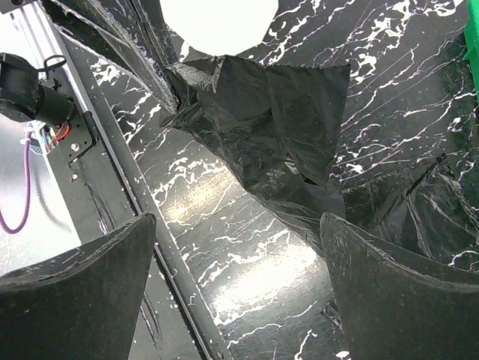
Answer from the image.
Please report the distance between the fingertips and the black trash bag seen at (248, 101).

5.9 centimetres

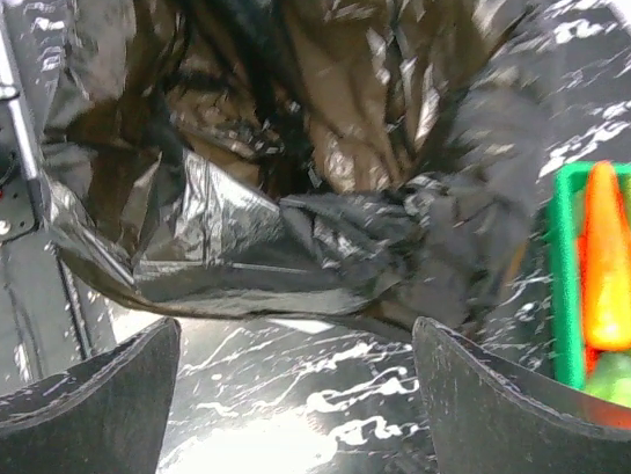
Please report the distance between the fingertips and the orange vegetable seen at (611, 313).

36.1 centimetres

